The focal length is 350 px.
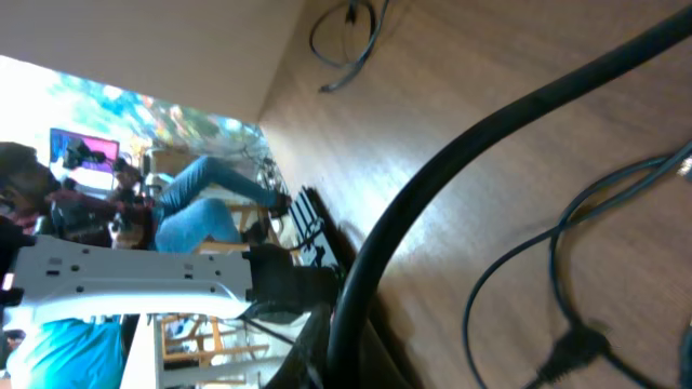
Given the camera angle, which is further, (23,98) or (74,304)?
(23,98)

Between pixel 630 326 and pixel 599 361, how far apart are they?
0.117 ft

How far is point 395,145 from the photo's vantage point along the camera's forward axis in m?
0.475

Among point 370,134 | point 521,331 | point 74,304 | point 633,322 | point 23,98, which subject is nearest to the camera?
point 633,322

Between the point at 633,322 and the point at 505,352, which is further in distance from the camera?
the point at 505,352

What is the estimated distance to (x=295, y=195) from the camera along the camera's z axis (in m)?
0.677

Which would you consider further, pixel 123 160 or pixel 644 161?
pixel 123 160

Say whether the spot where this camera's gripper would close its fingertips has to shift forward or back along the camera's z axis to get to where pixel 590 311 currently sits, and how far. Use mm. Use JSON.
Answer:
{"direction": "forward", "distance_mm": 176}

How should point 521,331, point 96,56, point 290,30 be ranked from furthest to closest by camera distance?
point 290,30
point 96,56
point 521,331

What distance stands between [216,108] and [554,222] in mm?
767

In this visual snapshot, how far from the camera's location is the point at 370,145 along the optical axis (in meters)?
0.517

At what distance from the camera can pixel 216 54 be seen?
76.7cm

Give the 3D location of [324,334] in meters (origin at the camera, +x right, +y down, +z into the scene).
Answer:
(-0.004, 0.030, 0.074)

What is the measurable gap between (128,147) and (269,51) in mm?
2043

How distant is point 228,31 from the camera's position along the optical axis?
746mm

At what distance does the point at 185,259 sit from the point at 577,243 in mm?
357

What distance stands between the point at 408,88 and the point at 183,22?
1.681 ft

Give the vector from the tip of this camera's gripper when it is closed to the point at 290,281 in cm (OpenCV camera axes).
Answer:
(-6.1, 6.7, 31.2)

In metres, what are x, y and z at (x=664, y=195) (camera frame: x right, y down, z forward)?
(0.228, 0.001, 0.246)

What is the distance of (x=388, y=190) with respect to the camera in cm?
47.2

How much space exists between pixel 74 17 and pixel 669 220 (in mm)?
883

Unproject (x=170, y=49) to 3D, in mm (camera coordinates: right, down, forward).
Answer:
(-359, -301, 724)

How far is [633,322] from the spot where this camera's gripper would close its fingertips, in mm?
267

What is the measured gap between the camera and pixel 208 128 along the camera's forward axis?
254.1cm

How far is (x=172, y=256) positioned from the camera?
13.63 inches

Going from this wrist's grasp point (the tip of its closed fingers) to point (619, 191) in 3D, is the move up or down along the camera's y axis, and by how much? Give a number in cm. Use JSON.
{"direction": "up", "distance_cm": 3.6}

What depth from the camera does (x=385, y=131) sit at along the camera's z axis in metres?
0.495
